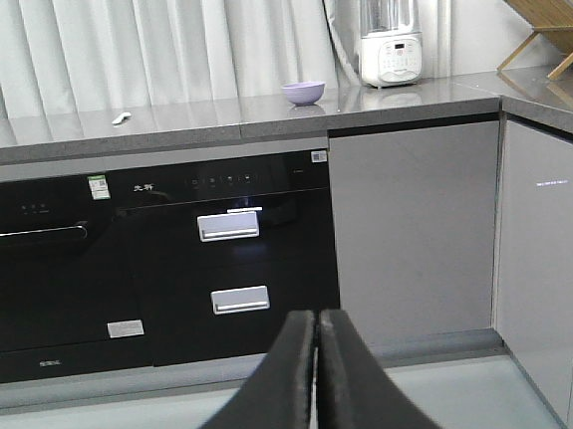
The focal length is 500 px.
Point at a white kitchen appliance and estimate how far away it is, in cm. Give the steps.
Location: (391, 57)
Edges: (361, 43), (421, 43)
Span in pixels = 421 − 361 = 60 px
Physical span ≈ 20.4 cm
Depth = focal length × physical span / span in pixels = 500 × 20.4 / 60 = 170.0 cm
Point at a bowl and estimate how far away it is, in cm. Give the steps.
Location: (300, 94)
Edges: (284, 93), (322, 93)
Span in pixels = 322 − 284 = 38 px
Physical span ≈ 11.2 cm
Depth = focal length × physical span / span in pixels = 500 × 11.2 / 38 = 147.4 cm
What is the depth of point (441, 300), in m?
1.54
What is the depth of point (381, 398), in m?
0.08
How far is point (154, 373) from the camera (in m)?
1.58
